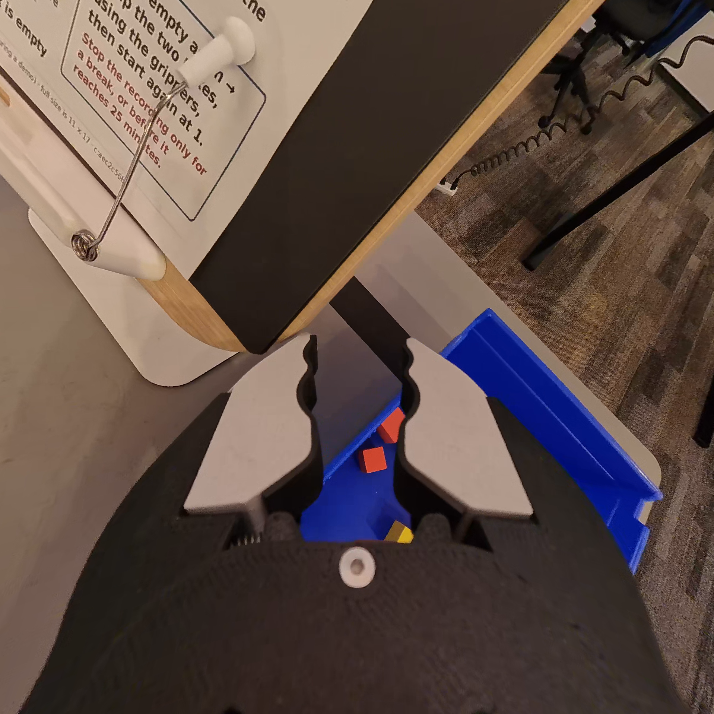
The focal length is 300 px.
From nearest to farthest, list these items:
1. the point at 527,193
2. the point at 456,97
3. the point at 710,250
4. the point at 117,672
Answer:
the point at 117,672
the point at 456,97
the point at 527,193
the point at 710,250

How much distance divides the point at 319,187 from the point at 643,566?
6.398 ft

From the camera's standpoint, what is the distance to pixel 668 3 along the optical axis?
1.630 meters

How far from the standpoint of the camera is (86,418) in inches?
9.62

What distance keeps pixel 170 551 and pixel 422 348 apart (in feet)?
0.310

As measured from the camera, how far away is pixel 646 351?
1659 mm

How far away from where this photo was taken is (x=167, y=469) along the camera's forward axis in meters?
0.070

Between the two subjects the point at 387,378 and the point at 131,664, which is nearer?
the point at 131,664

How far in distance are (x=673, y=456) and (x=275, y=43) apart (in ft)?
7.273

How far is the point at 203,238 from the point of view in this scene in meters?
0.120

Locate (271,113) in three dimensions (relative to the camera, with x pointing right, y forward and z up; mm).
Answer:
(-29, 100, 81)

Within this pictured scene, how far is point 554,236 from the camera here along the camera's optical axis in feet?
5.316

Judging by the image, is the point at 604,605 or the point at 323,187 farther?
the point at 323,187

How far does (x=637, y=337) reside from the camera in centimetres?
167.5

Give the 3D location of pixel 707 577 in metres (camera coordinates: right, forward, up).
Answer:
(1.573, 1.351, -0.992)

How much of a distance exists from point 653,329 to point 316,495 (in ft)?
7.843

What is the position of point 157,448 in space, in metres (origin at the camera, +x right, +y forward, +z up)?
(-0.168, 0.251, -0.077)

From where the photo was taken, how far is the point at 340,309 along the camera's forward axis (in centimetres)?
33.3

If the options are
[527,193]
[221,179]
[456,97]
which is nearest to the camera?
[456,97]

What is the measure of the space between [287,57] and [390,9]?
33 millimetres

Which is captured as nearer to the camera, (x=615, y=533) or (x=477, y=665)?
(x=477, y=665)

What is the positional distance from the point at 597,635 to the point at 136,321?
0.334 metres

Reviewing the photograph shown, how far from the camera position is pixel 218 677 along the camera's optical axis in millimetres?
39
